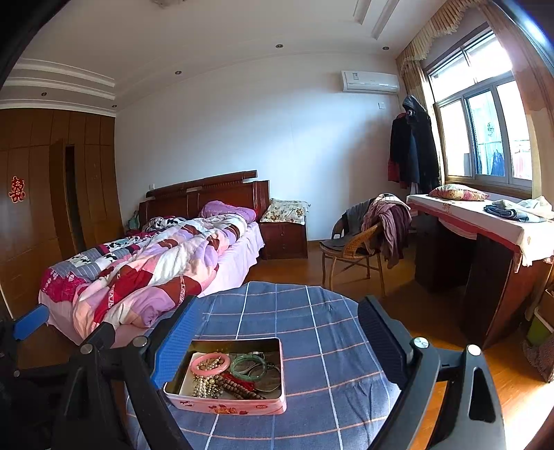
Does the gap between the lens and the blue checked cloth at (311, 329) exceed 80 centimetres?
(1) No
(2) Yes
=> 1
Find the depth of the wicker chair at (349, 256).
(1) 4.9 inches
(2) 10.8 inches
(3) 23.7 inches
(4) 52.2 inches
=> 4
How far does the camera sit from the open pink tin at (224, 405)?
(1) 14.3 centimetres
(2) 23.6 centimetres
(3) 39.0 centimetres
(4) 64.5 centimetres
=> 2
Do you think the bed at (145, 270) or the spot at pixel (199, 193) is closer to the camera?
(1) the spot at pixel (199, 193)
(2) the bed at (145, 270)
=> 2
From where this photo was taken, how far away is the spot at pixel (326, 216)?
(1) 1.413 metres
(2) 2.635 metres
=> 2
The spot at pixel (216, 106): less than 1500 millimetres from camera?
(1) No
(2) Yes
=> 1
